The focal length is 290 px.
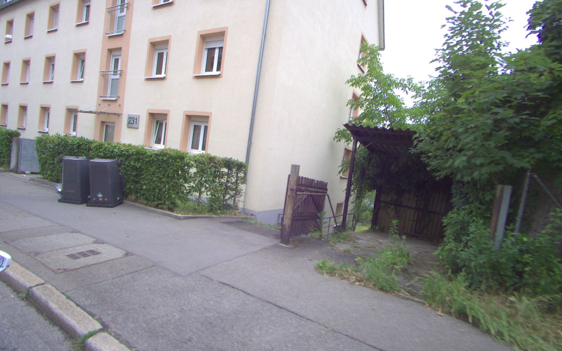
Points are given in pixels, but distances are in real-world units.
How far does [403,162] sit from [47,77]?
18.8 m

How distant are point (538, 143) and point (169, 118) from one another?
33.2 ft

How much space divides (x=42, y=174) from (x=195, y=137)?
505cm

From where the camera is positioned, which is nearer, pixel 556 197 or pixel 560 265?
pixel 560 265

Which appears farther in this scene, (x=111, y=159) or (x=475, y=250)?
(x=111, y=159)

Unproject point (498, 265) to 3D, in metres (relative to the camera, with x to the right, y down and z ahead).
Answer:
(2.44, 0.90, 3.26)

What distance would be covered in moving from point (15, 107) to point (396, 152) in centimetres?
2205

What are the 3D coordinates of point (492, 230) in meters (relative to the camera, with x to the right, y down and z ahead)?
(2.57, 0.56, 3.54)

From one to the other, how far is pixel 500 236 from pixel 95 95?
1535cm

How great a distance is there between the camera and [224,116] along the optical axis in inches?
359

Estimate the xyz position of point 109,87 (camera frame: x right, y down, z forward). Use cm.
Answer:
(-770, -413, 1286)

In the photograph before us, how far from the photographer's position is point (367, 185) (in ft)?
33.1

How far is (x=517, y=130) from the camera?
371cm

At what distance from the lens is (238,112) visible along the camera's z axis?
8903mm

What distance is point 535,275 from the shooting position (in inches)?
126

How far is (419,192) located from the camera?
387 inches

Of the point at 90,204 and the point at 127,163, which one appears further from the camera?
the point at 127,163

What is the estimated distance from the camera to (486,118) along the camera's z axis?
3.53 metres

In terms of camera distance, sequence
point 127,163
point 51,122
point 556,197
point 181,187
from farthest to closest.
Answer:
1. point 51,122
2. point 127,163
3. point 181,187
4. point 556,197

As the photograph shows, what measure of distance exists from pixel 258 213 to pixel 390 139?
405 cm

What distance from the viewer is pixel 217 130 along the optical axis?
9268 millimetres

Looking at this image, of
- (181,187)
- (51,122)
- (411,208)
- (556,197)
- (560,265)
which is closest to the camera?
(560,265)

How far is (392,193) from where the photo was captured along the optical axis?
1063cm
